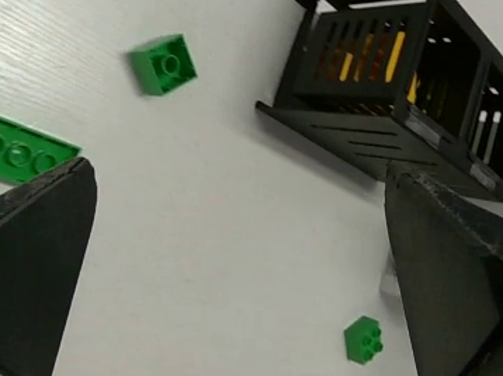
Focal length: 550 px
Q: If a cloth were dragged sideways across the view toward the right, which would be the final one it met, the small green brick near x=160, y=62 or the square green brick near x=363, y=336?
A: the square green brick
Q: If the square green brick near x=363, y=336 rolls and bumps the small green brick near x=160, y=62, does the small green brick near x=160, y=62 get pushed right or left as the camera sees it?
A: left
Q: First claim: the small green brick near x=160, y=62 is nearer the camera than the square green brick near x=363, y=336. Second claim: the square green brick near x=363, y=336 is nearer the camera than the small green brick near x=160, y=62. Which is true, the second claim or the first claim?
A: the first claim
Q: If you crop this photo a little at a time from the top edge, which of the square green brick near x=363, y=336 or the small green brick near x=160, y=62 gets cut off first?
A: the small green brick
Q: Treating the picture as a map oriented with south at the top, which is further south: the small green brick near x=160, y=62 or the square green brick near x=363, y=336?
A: the small green brick
